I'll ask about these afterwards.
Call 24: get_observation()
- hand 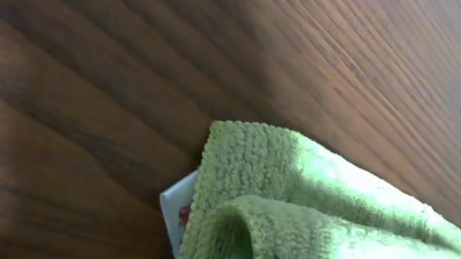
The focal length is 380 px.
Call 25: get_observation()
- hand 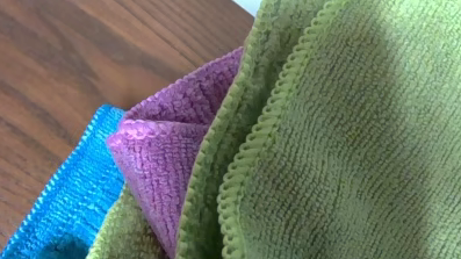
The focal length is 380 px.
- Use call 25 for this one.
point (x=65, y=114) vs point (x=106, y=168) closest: Point (x=106, y=168)
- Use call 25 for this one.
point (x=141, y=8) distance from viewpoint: 10 in
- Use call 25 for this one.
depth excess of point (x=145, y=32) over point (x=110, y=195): 3 in
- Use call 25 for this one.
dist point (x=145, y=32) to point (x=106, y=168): 4 in
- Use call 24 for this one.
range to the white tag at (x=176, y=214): 4 in
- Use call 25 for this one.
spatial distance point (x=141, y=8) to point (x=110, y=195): 5 in
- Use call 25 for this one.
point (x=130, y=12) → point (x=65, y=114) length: 3 in
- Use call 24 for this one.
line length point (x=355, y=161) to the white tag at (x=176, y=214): 4 in
